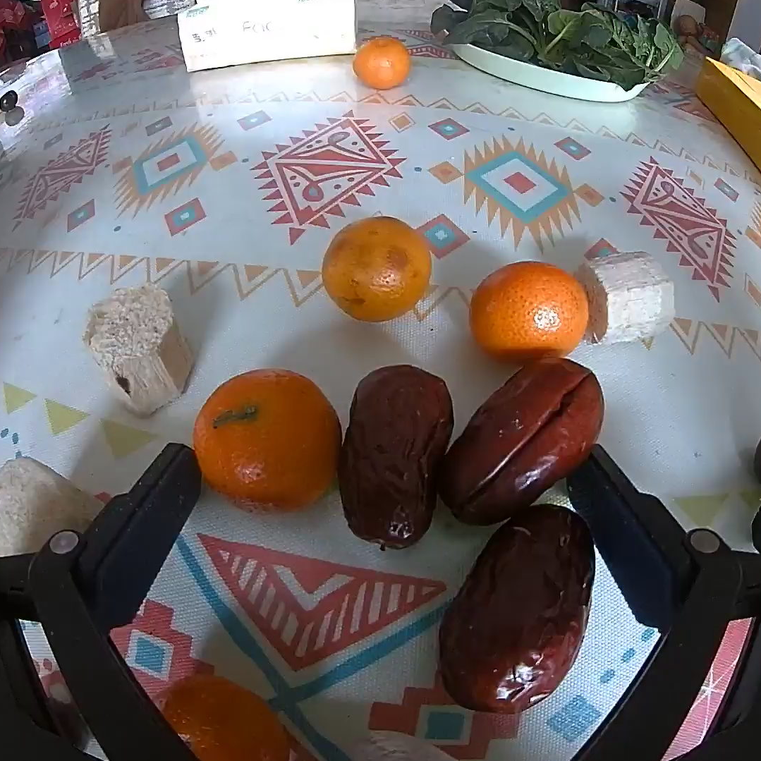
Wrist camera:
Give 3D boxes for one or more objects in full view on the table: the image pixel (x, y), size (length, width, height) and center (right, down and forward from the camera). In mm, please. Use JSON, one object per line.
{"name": "dried red date", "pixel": [513, 630], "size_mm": [49, 29, 29], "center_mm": [30, 53, 86]}
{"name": "dried red date", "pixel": [535, 429], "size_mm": [42, 25, 31], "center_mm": [33, 19, 104]}
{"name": "pale wooden block", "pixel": [134, 334], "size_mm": [34, 29, 24], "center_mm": [-74, -7, 122]}

